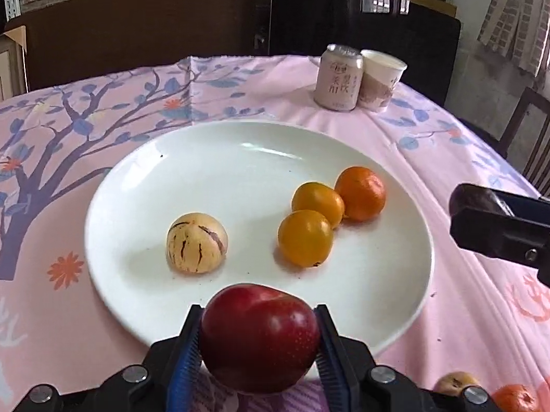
### If the orange near [360, 193] tows the red plum behind it, which way is the pair heading in the image, right or left?
right

### Which way, left or right in the camera's view, would the red plum move if kicked on the side turned toward the paper cup?
left

### A laser rangefinder at the camera fires one pulse that strikes both the striped pale melon and the red plum. Does the reflection off the striped pale melon come back later?
yes

### Moving the striped pale melon and the paper cup only sideways so that one eclipses the other as seen from the camera, which gets eclipsed, the striped pale melon or the paper cup?
the paper cup

### Someone says the orange near [360, 193] is nearer to the camera than the paper cup. Are they right?
yes

### Suppose a bug flipped the camera feed horizontally. Would the striped pale melon then show up to the left or right of the orange near [360, 193]?
right

